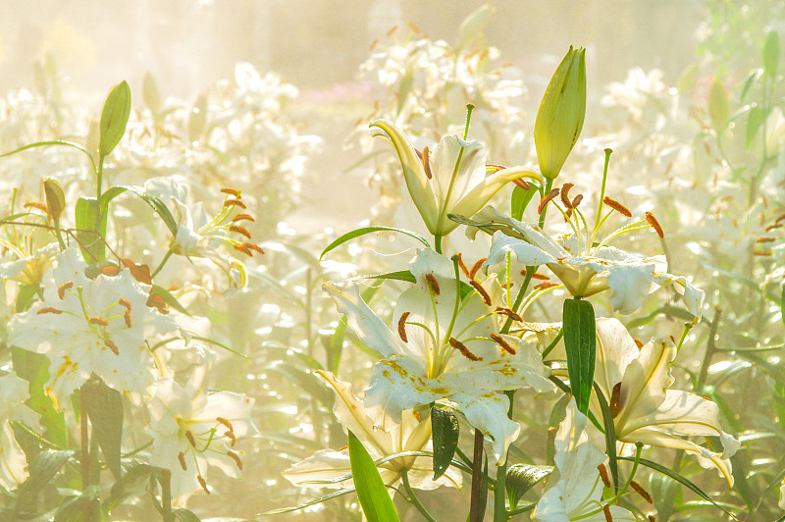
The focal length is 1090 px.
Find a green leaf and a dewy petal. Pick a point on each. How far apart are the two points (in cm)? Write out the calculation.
Green leaf: at (580, 348), depth ≈ 82.9 cm
Dewy petal: at (412, 173), depth ≈ 90.7 cm
Gap across the image ≈ 18.8 cm
Depth gap = 90.7 - 82.9 = 7.8 cm
Straight-line distance = sqrt(gap across the image^2 + depth gap^2) = sqrt(18.8^2 + 7.8^2) = 20.4 cm
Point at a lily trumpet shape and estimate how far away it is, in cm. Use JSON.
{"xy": [376, 446], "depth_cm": 102.4}
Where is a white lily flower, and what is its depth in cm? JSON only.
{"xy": [584, 263], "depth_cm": 82.9}
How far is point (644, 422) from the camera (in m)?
0.92
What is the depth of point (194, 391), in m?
1.18
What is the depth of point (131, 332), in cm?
105.6
